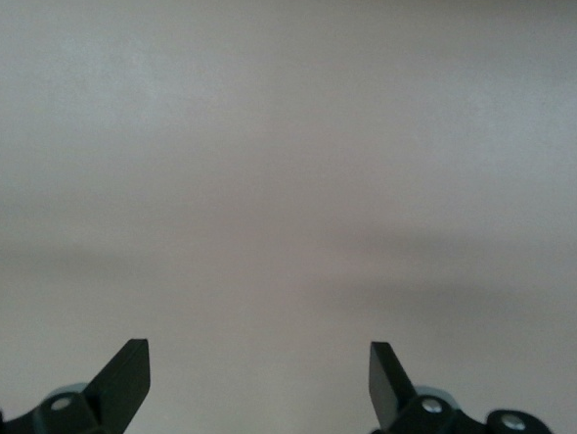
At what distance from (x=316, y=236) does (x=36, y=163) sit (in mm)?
425

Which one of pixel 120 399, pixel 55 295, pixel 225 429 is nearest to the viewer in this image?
pixel 120 399

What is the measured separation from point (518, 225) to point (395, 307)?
0.220 meters

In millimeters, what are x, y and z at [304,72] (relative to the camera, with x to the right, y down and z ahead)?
(23, -200, 523)

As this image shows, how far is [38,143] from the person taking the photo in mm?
543

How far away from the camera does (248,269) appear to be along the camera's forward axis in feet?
1.898

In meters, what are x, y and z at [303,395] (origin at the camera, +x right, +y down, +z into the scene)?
(0.025, 0.291, 0.619)

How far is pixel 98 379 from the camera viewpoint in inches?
4.72

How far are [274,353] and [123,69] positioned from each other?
47.9 centimetres

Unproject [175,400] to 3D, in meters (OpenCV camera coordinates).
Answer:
(-0.186, 0.301, 0.622)

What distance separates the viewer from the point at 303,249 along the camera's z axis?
57.2 centimetres

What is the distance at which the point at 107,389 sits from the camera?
0.380 feet

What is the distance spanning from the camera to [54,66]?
523mm

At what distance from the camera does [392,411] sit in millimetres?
118

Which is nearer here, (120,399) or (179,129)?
(120,399)

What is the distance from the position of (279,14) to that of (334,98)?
136 millimetres

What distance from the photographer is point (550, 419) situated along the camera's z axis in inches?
24.46

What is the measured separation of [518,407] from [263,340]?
43.3 centimetres

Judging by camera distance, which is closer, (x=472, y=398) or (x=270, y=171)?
(x=270, y=171)

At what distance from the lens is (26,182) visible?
0.554 m

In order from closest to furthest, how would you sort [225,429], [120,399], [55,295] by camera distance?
1. [120,399]
2. [55,295]
3. [225,429]

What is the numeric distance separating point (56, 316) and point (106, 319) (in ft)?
0.260
